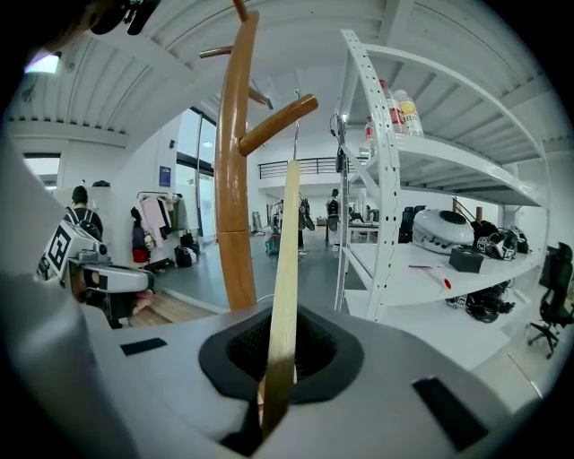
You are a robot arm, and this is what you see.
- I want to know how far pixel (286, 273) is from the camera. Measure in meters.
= 0.087
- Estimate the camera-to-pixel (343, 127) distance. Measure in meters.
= 0.712
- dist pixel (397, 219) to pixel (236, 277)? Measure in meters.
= 0.363
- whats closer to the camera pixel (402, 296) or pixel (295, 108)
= pixel (295, 108)
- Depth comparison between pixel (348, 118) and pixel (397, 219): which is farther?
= pixel (348, 118)
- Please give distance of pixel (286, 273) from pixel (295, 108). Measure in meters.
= 0.142
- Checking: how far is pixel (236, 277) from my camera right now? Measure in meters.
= 0.131
